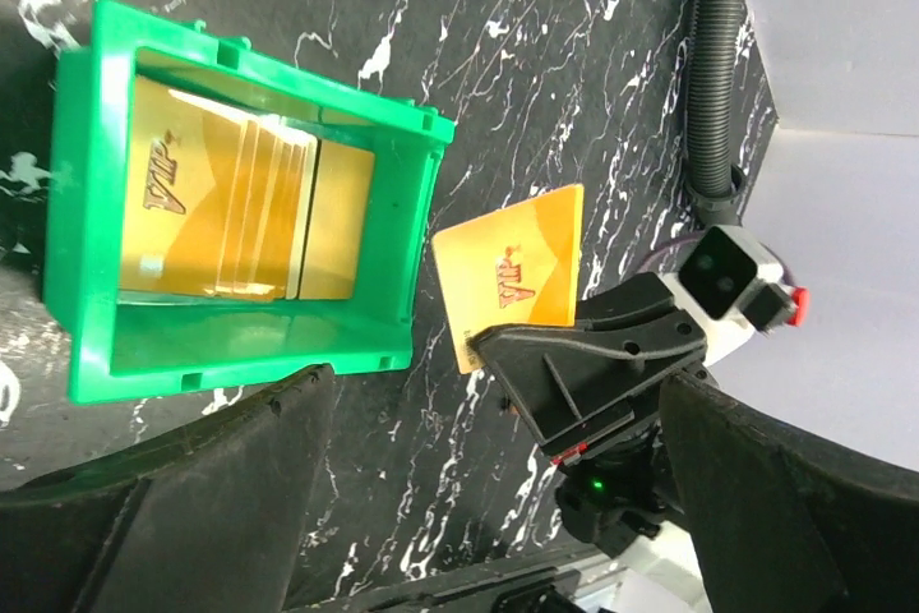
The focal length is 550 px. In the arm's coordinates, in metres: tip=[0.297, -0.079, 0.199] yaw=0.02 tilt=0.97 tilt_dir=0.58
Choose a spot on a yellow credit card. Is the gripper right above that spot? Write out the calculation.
Yellow credit card: at (507, 256)
Spot straight below the gripper: (202, 251)
Offset right in the picture ≈ 0.052 m
Offset up in the picture ≈ 0.012 m
Picture right, in the arm's axes = (cos(yaw), sin(yaw)) = (cos(0.02), sin(0.02)) = (1.000, 0.020)
Picture up, in the arm's axes = (-sin(yaw), cos(yaw)) = (-0.020, 1.000)
Move = offset right · picture right + offset up · picture up = 0.052 · (1.000, 0.020) + 0.012 · (-0.020, 1.000) = (0.052, 0.013) m
Target = tip + move = (0.297, -0.079) + (0.052, 0.013) = (0.349, -0.066) m
Length of the move = √(0.052² + 0.013²) = 0.054 m
Lined up (within 0.02 m)? 0.054 ≥ 0.02, so no
